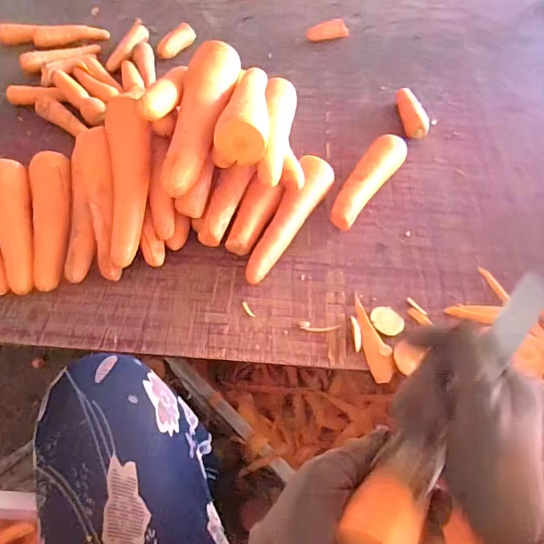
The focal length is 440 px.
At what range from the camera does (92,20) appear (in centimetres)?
91.6

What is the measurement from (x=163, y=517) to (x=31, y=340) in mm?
272

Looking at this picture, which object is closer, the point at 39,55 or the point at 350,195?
the point at 350,195

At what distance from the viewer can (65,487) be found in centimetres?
32.6

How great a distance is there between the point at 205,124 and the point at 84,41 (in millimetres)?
534

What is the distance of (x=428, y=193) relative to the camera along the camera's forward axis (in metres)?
0.630

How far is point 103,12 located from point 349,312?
0.865m

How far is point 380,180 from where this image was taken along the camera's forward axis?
1.983 feet

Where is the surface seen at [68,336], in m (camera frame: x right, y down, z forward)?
(-0.233, 0.074, 0.500)

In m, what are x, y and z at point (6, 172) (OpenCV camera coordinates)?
(-0.356, -0.133, 0.584)

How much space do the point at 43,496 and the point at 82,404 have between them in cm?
7.1

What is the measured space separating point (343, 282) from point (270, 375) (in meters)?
0.174

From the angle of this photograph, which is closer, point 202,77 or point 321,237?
point 202,77

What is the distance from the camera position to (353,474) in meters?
0.305

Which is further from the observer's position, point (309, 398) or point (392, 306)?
point (309, 398)

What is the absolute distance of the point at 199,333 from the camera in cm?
50.1

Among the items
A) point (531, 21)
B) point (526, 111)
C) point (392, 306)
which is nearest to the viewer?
point (392, 306)

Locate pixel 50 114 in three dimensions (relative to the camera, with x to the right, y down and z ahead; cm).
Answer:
(-34.9, -24.9, 68.9)

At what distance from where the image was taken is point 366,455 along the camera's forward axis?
0.311 meters

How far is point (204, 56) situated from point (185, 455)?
0.446 meters

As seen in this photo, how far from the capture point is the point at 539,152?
671 mm

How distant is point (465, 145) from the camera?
0.681 meters

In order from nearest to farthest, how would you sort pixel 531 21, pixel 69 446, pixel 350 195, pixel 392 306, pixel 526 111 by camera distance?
pixel 69 446 → pixel 392 306 → pixel 350 195 → pixel 526 111 → pixel 531 21
